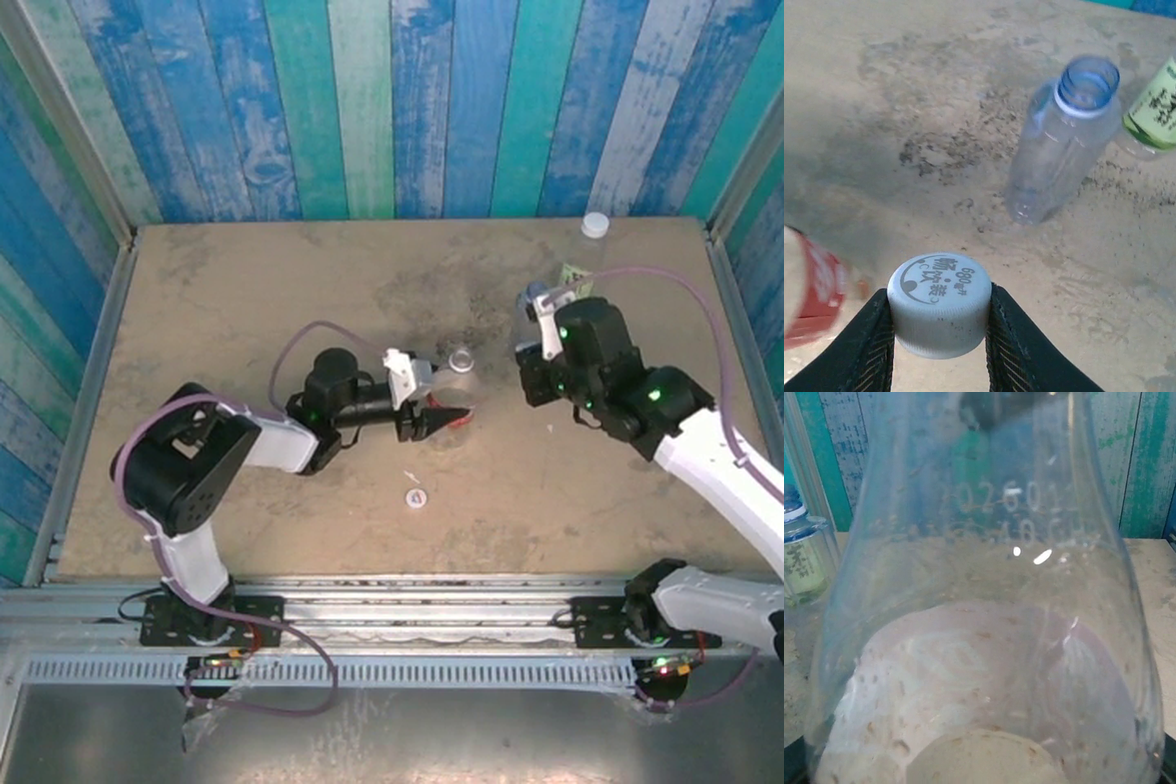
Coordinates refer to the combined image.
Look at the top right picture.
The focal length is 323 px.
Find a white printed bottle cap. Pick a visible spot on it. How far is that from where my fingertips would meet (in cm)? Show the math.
Where the fingertips would meet: pixel (941, 304), depth: about 9.6 cm
White printed bottle cap: pixel (941, 300), depth: about 8.6 cm
Forward = object depth - fingertip depth = 8.6 - 9.6 = -1.0 cm
Right of the fingertips: about 0.0 cm
Down from the fingertips: about -0.4 cm
Straight-line distance = sqrt(forward^2 + right^2 + down^2) = sqrt((-1.0)^2 + 0.0^2 + (-0.4)^2) = 1.1 cm
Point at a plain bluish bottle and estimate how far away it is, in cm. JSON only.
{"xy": [1065, 134], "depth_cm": 18.9}
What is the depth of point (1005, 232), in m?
0.33
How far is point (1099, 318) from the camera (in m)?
0.29
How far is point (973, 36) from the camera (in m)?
0.43
